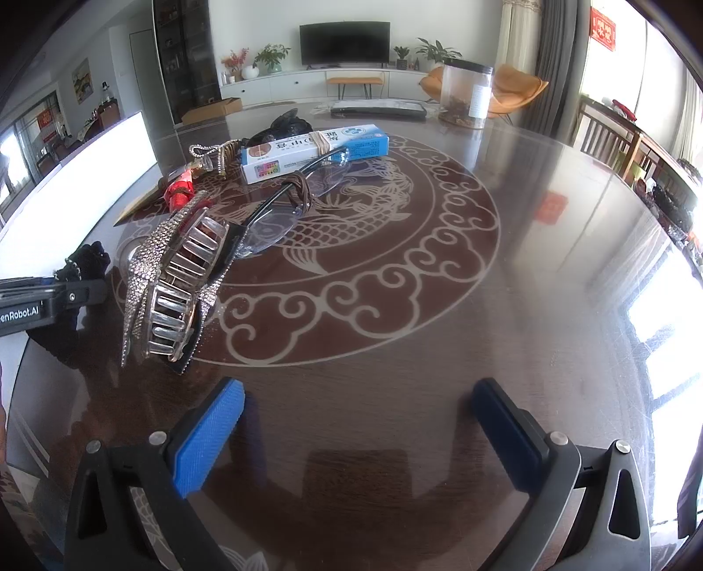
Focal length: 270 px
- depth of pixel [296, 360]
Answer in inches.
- 4.8 inches
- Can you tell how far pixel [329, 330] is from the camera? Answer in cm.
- 13.1 centimetres
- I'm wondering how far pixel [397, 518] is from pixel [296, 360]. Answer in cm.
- 8.4 centimetres
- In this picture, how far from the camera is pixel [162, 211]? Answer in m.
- 0.207 metres
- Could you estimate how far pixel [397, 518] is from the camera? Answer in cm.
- 8.0 centimetres
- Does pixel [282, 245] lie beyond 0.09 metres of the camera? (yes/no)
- yes
